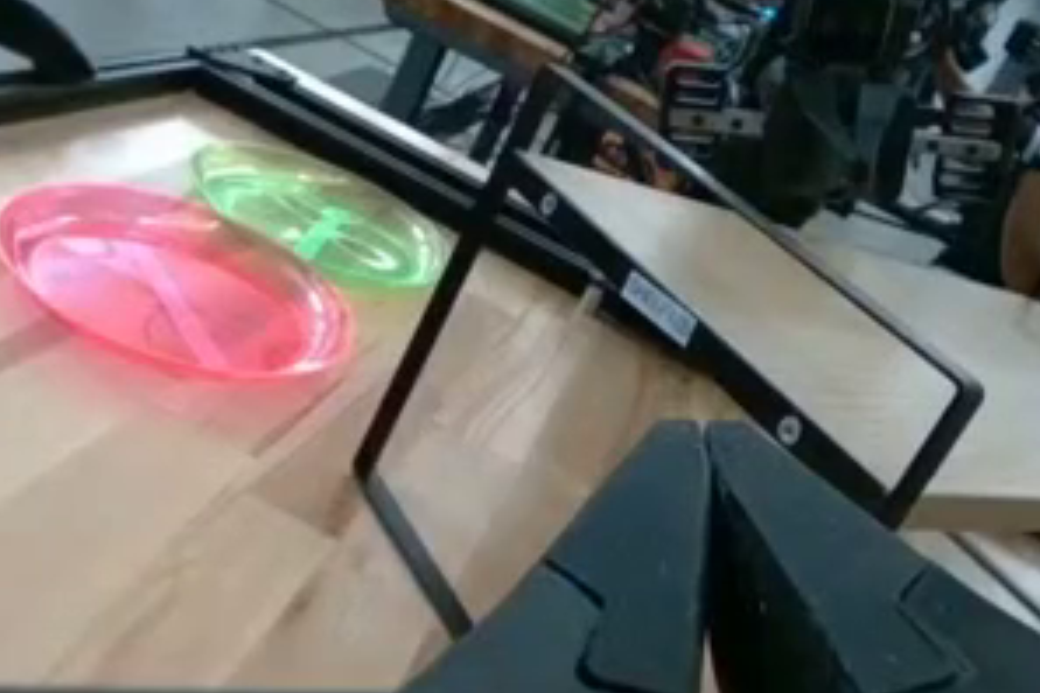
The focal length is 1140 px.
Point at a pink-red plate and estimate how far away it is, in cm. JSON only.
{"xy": [124, 253], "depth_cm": 52.9}
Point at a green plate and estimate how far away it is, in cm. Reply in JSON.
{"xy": [288, 197], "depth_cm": 69.0}
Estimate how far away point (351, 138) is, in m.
0.791
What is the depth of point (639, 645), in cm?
6.3
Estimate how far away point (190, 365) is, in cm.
46.0
